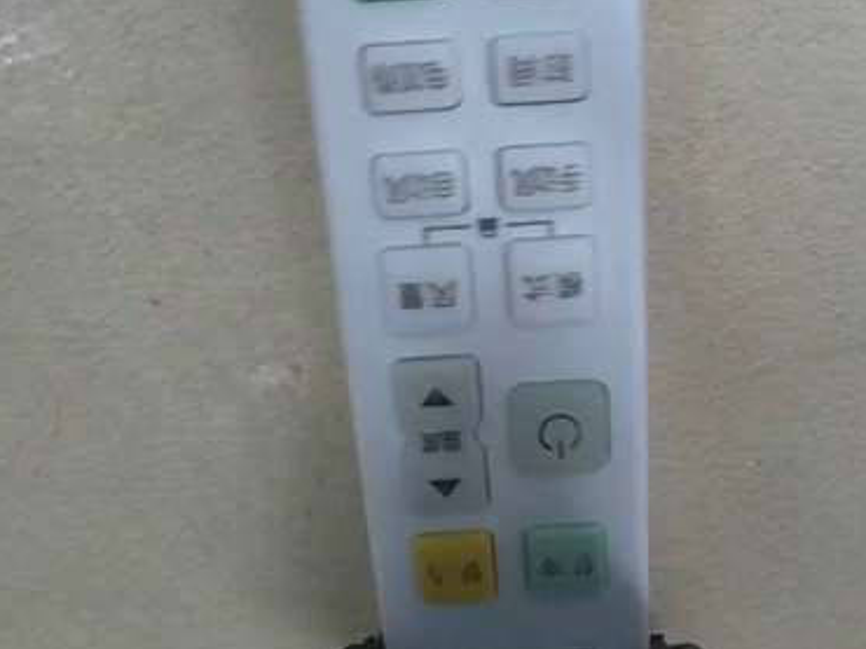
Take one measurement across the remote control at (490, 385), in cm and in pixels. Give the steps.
Actual size ≈ 3.3 cm
Opposite edges: (349, 388), (644, 383)
Size in the image = √((644 - 349)² + (388 - 383)²) = 295 px
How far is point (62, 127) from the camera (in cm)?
12.4
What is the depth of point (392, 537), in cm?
12.2
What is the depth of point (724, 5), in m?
0.121
